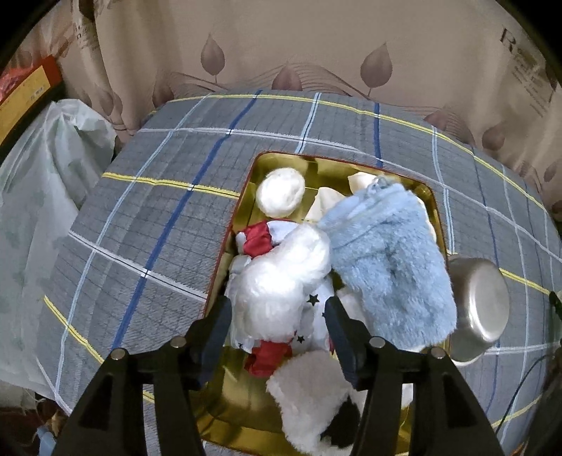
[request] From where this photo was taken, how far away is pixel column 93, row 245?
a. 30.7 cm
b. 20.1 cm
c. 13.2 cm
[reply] b.
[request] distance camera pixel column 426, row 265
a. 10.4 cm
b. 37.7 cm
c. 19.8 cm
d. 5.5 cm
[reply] a.
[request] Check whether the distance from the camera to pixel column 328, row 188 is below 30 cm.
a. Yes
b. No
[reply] a.
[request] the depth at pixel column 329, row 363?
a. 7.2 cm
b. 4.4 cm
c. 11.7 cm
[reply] c.
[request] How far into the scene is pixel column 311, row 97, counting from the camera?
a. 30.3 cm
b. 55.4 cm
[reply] a.
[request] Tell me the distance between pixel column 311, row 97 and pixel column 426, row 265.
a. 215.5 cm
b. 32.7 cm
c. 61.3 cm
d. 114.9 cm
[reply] b.
